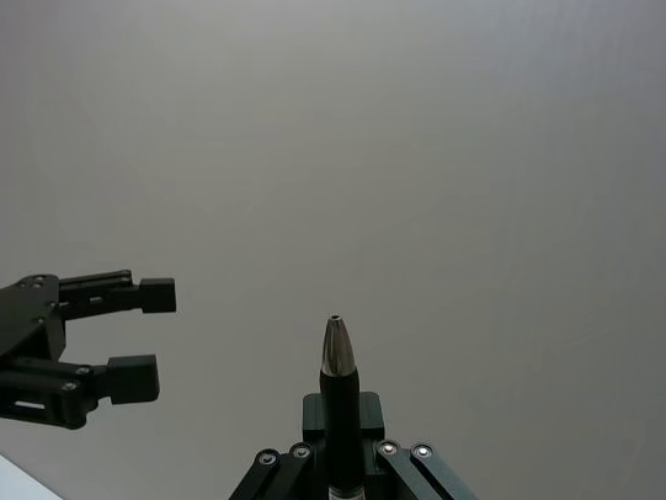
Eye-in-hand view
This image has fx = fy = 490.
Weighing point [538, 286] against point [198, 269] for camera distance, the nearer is point [538, 286].
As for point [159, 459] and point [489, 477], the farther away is point [159, 459].
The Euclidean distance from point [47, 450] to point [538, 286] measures 567 mm.
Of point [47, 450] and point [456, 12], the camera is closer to point [456, 12].
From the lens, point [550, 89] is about 355 mm away.
